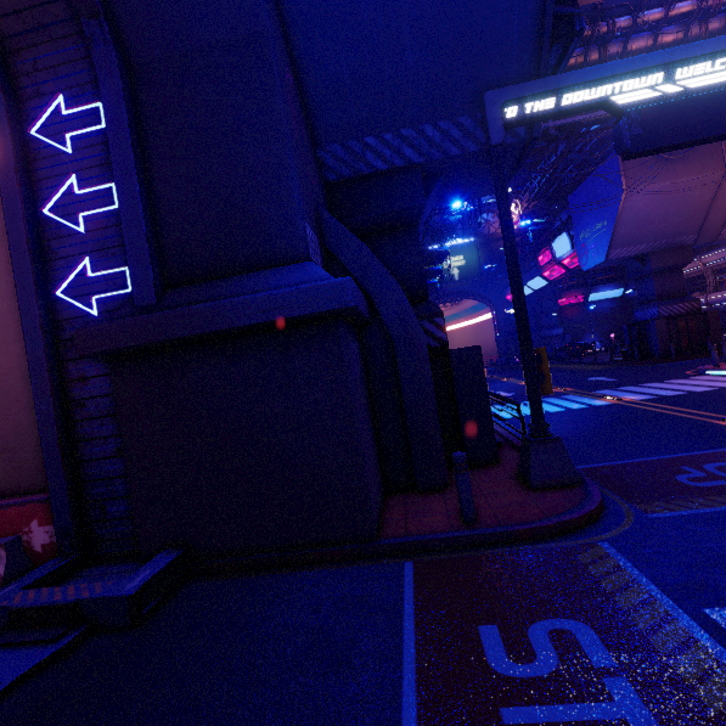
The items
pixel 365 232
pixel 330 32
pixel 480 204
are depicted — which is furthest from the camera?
pixel 480 204

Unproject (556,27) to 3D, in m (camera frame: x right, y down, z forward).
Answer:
(3.94, -6.84, 8.05)

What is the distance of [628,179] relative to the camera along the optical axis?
24.1m

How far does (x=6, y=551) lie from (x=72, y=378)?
2.79 m

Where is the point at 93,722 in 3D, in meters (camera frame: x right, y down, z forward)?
(-2.45, 3.27, 3.48)

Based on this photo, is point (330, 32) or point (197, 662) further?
point (330, 32)

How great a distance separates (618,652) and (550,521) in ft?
7.49

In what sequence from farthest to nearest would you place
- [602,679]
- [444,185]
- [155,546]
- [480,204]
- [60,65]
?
1. [480,204]
2. [444,185]
3. [60,65]
4. [155,546]
5. [602,679]

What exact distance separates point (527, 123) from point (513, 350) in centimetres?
4640

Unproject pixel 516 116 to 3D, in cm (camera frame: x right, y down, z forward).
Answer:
(281, -452, 720)

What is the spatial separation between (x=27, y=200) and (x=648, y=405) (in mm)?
17351

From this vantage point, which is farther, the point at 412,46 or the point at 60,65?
the point at 412,46

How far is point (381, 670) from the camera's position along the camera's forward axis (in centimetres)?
356

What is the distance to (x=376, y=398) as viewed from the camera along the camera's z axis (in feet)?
26.1

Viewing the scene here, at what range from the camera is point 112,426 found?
672 cm

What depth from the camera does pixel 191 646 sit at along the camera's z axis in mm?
4341

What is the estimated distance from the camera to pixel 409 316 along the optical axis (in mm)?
7735

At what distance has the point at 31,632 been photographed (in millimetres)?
4819

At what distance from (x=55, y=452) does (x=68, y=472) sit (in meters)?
0.40

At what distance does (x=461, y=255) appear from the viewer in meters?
56.1

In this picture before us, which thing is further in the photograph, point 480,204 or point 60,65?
point 480,204

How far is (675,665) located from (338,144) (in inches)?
392

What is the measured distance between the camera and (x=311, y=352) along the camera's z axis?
594cm
